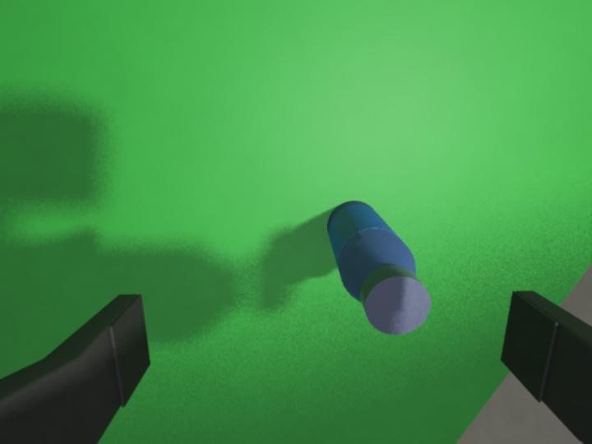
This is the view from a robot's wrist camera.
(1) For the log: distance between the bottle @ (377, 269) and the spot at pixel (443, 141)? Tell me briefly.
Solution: Best guess: 5.9 in.
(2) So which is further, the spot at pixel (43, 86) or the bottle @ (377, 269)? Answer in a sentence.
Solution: The spot at pixel (43, 86) is further away.
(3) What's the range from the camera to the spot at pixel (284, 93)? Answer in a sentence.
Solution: That's 10.2 in.
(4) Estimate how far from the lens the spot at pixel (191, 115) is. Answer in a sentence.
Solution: The depth is 10.3 in.
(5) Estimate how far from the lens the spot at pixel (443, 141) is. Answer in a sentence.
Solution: It's roughly 10.5 in from the lens.
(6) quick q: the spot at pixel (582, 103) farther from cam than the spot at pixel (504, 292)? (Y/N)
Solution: N
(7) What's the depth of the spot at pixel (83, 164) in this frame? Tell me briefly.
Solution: About 10.8 in from the camera.
